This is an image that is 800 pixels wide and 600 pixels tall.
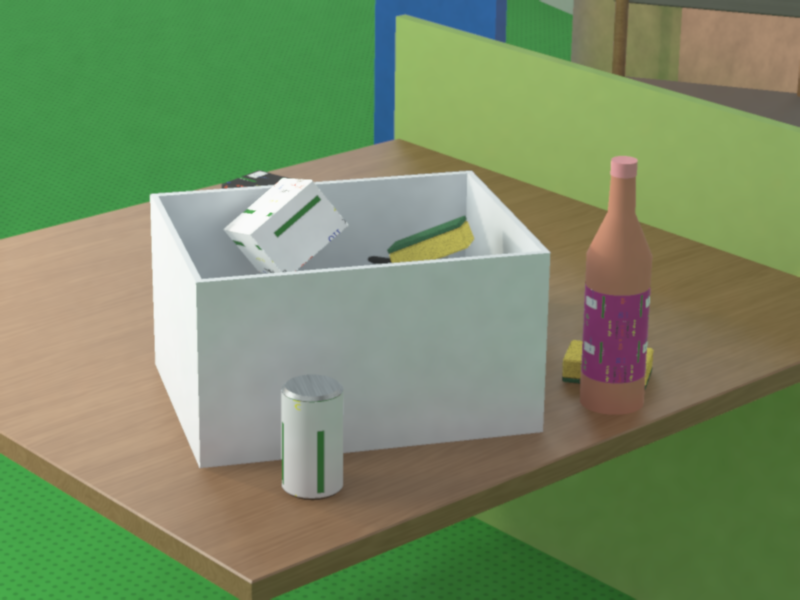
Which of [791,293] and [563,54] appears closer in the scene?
[791,293]

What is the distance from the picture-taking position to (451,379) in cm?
245.5

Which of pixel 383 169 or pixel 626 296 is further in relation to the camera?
pixel 383 169

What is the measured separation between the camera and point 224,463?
2417 mm

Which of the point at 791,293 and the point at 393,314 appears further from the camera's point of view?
the point at 791,293

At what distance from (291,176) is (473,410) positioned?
979 mm

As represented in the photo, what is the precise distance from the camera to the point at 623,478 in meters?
3.350

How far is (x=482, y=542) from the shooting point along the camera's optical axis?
140.16 inches

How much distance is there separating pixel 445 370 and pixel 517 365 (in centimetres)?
8.5

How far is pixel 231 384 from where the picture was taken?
93.89 inches

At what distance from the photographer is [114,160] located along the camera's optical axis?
5412 millimetres

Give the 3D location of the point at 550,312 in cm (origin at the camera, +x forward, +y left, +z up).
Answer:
(285.6, -19.7, -1.6)

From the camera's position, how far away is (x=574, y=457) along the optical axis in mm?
2464

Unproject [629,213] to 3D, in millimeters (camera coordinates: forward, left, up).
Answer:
(2492, -262, 99)

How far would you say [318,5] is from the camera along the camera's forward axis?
6.921 m

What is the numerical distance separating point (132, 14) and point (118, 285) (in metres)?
3.978

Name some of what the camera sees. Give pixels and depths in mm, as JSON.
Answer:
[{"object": "bottle", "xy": [616, 302], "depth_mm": 2506}, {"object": "can", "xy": [312, 437], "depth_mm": 2310}]

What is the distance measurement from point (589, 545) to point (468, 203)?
92.9 cm
